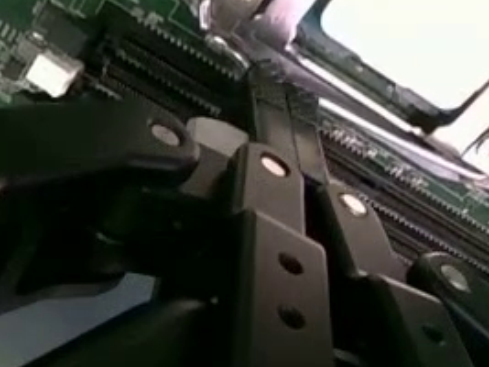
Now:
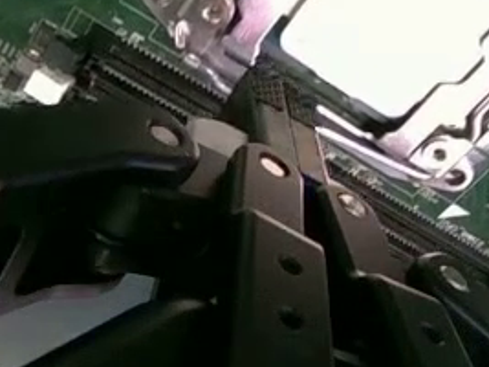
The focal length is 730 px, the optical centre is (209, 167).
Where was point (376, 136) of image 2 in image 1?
[425, 131]
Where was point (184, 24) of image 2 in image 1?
[209, 3]
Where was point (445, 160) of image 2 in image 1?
out of view
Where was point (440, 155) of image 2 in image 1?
out of view
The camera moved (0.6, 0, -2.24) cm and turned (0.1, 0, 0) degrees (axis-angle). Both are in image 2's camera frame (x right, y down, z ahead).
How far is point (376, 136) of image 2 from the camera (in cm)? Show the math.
Same point in image 1: (425, 131)
Lens distortion: small
With the camera's turn undone = (425, 131) rotated by (-0.1, 0, 0) degrees = (425, 132)
Parallax in x = 425 - 376 = 49 px
Pixels from centre = 425 - 209 = 216 px
Depth = (focal length × move right - pixels from centre × move ahead) / parallax = (730 × 0.6 - 216 × (-2.24)) / 49 = (438 - (-483.84)) / 49 = 921.84 / 49 = 18.8 cm
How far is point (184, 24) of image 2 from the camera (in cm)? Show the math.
Same point in image 1: (209, 3)
Lens distortion: small
With the camera's turn undone = (209, 3) rotated by (-0.1, 0, 0) degrees = (209, 4)
Parallax in x = 209 - 184 = 25 px
Pixels from centre = 209 - 209 = 0 px
Depth = (focal length × move right - pixels from centre × move ahead) / parallax = (730 × 0.6 - 0 × (-2.24)) / 25 = (438 - 0) / 25 = 438 / 25 = 17.5 cm
